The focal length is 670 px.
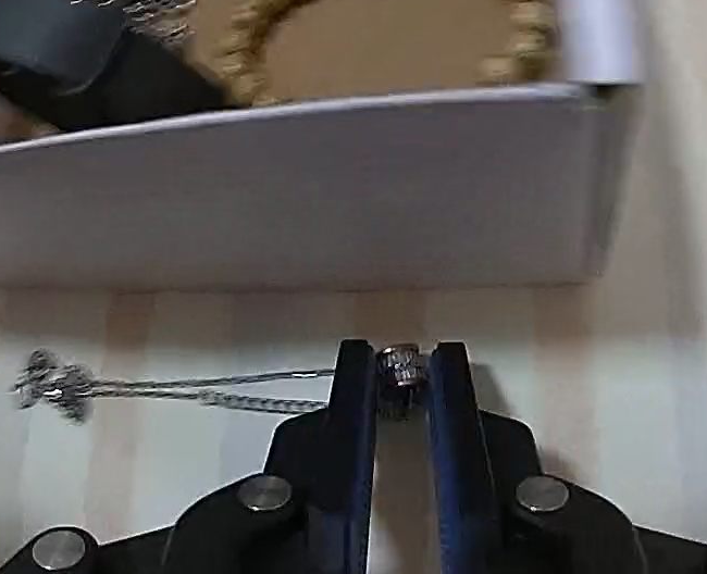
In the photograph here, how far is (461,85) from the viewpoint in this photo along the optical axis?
0.15 meters

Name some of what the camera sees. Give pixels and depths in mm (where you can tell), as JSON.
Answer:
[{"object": "box", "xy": [298, 203], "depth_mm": 101}, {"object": "bead bracelet", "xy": [396, 19]}, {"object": "chain", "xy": [189, 388]}, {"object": "dark case", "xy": [59, 62], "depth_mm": 126}]

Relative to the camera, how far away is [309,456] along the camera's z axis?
9.5 centimetres

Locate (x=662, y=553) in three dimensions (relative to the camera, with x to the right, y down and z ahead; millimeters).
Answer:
(37, 35, 73)

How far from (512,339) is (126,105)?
0.09 metres

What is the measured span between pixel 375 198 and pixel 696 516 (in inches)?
3.35

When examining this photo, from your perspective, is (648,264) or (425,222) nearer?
(425,222)

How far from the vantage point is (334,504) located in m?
0.09

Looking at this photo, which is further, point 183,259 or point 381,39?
point 381,39

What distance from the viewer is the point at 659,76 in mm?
138

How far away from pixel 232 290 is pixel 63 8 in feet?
0.24

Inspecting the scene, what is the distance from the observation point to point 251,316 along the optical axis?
14.9 centimetres

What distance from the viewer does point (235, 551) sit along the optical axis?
7.3 centimetres

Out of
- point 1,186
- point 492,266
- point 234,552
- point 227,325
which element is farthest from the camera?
point 227,325

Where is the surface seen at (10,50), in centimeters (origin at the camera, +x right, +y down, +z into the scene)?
(-7.6, -4.9, 12.7)

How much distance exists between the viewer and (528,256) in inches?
4.58

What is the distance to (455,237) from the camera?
0.363 ft

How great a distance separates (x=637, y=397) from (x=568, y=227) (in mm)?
42
